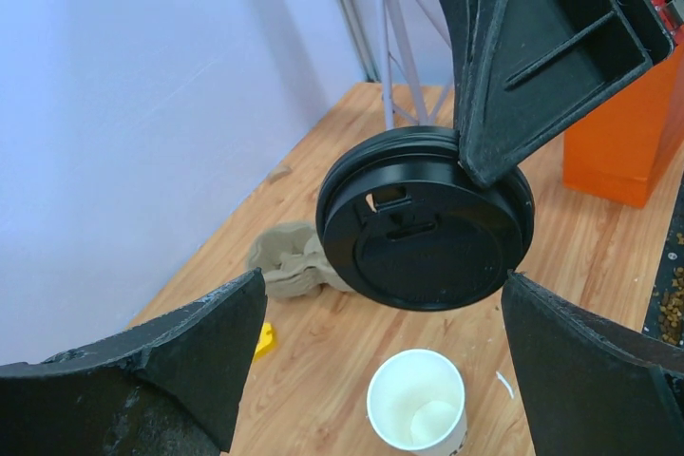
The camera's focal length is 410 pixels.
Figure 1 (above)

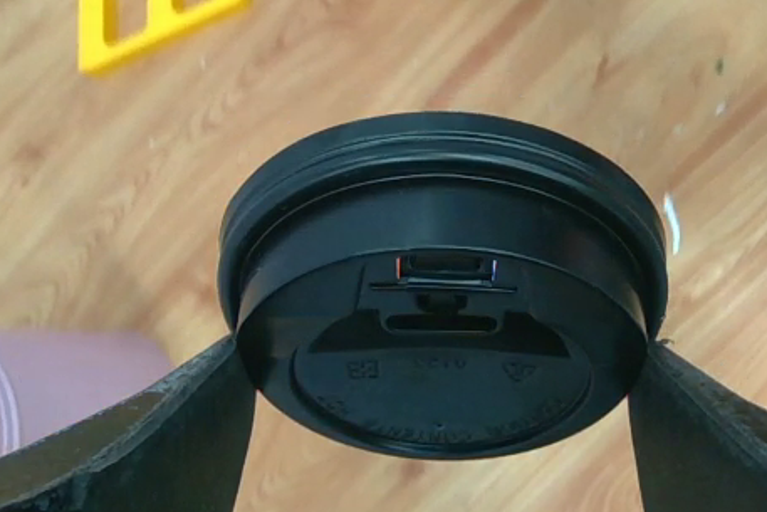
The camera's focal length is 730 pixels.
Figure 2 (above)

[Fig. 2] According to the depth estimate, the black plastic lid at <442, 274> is 0.111 m from the camera.
